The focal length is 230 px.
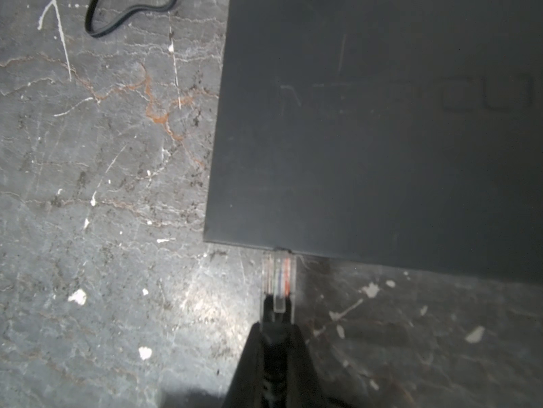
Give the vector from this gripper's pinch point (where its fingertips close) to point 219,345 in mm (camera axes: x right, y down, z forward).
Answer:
(-26, 10, 12)

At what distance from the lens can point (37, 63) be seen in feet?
0.54

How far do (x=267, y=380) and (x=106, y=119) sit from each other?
0.512ft

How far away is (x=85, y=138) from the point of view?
144mm

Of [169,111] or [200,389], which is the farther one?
[169,111]

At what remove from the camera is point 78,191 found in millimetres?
141

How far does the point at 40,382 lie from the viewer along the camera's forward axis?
13.3 cm

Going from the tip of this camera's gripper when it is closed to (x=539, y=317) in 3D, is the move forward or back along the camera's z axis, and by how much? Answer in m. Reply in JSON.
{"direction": "back", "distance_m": 0.018}

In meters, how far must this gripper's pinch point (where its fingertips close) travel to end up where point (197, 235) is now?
0.06

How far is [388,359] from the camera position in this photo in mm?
87

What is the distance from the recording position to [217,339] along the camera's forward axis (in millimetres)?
107

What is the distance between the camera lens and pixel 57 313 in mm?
135

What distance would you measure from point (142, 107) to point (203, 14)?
0.06 m

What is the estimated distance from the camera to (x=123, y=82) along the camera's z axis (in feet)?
0.46

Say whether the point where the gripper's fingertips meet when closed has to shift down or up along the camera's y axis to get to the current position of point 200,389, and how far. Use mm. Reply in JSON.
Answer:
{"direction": "down", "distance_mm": 30}

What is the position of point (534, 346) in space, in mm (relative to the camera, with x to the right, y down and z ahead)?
(91, 46, 76)

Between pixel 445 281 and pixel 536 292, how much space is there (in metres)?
0.03

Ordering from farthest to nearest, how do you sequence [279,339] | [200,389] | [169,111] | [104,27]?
1. [104,27]
2. [169,111]
3. [200,389]
4. [279,339]

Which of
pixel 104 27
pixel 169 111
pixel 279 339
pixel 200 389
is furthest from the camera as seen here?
pixel 104 27

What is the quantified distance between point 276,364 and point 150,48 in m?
0.17

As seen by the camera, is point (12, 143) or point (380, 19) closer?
point (380, 19)

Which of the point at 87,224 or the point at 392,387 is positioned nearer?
the point at 392,387

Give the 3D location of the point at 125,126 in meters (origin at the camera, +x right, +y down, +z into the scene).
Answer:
(-0.085, -0.042, 0.136)

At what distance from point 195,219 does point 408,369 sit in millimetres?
109

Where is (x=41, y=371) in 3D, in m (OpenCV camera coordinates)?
(-0.132, 0.090, 0.134)

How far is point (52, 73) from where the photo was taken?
6.25 inches

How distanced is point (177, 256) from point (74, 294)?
0.07m
